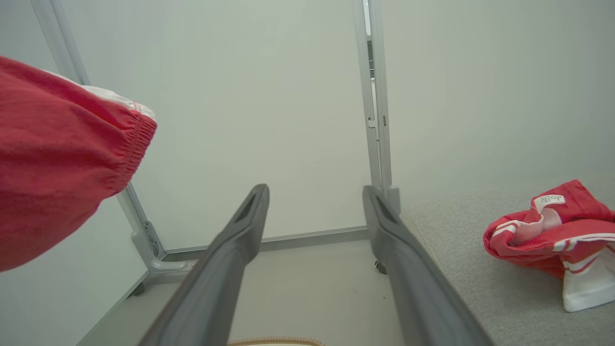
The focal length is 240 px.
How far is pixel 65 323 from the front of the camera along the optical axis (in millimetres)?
601

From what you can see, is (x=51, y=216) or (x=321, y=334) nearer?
(x=51, y=216)

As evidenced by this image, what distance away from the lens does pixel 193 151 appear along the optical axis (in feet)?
2.906

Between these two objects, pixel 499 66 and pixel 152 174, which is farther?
pixel 152 174

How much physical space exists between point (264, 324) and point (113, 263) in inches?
21.86

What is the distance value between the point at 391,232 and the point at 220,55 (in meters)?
0.857

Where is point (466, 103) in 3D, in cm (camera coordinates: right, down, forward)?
(53.2, -23.1, 76.1)

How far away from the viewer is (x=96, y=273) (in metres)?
0.717

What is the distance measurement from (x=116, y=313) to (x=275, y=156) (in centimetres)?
82.4

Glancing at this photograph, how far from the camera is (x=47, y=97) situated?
0.132 metres

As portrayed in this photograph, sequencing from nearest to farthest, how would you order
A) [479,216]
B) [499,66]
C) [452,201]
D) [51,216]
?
[51,216]
[479,216]
[452,201]
[499,66]

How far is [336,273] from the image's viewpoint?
2.723 ft

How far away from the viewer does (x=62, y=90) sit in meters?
0.142

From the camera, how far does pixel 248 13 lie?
2.372 feet

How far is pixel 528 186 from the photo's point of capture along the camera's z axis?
1.500ft

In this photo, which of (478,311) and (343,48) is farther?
(343,48)

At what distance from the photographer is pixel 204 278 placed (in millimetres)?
64

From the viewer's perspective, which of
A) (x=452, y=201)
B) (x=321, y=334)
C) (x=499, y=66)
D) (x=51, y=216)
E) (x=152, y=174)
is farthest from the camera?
(x=152, y=174)

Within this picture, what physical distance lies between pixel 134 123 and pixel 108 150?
2.9cm

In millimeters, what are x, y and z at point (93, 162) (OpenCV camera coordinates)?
(-136, -7, 147)

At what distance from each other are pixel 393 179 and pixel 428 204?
0.363 meters

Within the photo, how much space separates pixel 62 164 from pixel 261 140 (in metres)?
0.733

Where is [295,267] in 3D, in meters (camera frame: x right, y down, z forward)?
(-0.041, 0.364, 0.901)
